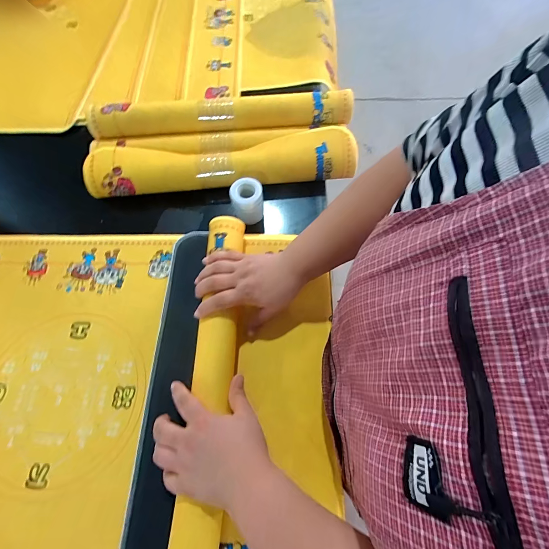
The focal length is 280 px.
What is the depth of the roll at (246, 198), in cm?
51.3
